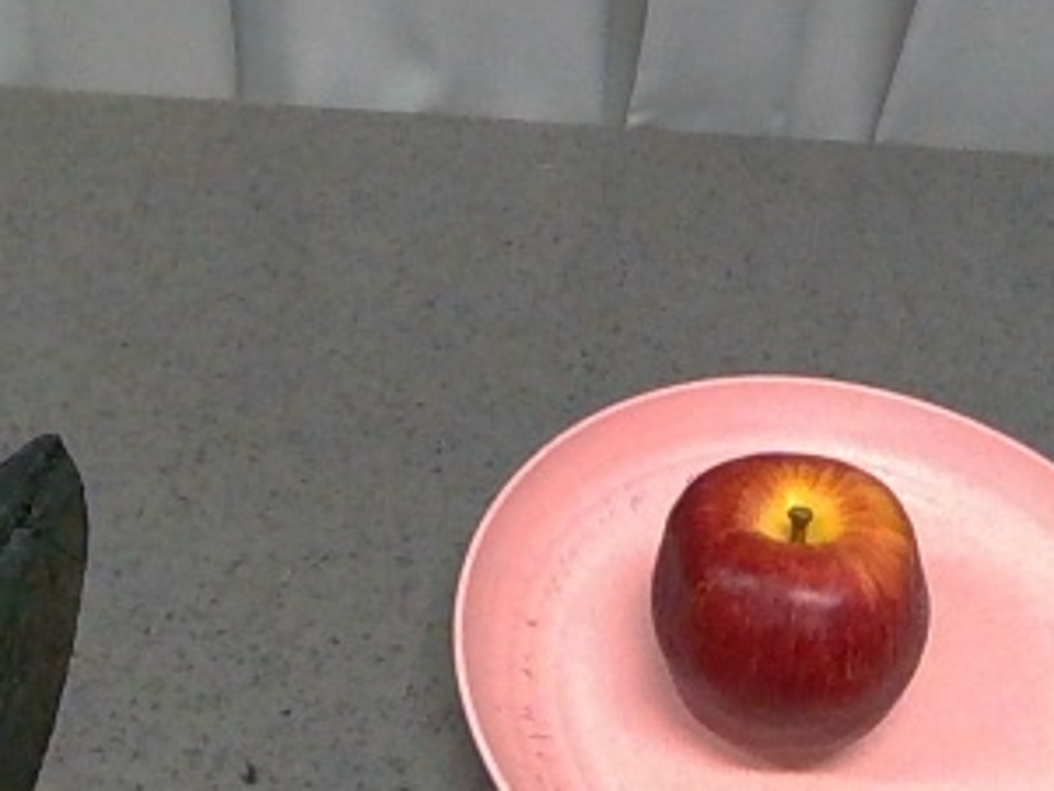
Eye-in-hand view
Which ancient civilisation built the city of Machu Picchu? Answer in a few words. The Inca
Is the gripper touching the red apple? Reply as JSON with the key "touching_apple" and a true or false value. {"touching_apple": false}
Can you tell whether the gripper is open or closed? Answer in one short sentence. No, the gripper's jaws can't be clearly made out in this photo, so it's impossible to tell.
How wide does the apple at x=793, y=600 measure, in m? Digits only. 0.072
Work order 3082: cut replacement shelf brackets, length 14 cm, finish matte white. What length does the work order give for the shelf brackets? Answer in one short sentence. The work order gives a length of 14 cm.
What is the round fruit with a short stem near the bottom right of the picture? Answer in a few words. An apple
